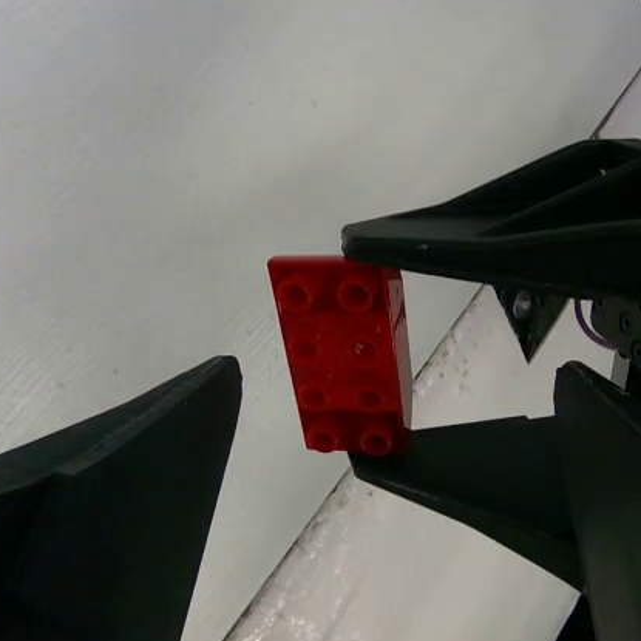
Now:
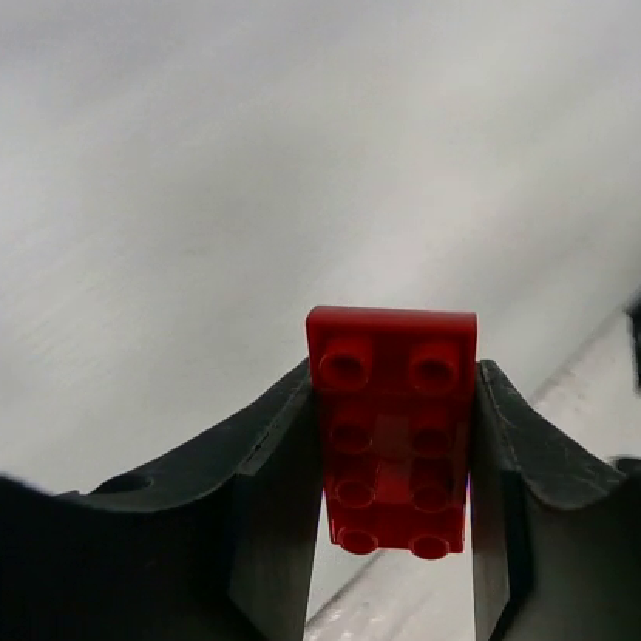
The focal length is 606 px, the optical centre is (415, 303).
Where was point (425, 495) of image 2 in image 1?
moved
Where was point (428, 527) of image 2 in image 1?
moved
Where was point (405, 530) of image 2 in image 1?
moved
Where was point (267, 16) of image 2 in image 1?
[52, 61]
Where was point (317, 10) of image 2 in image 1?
[104, 49]
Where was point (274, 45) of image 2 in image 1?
[65, 87]
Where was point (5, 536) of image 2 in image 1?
on the gripper
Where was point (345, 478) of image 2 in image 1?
moved
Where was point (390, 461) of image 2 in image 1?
moved
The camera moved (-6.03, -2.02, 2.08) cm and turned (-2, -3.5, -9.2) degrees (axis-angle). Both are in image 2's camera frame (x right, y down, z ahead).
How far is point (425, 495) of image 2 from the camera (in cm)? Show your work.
Match in image 1: it moved, so can't triangulate
Depth ≈ 12.9 cm
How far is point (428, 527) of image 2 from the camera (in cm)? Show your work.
Match in image 1: it moved, so can't triangulate
Depth ≈ 13.3 cm
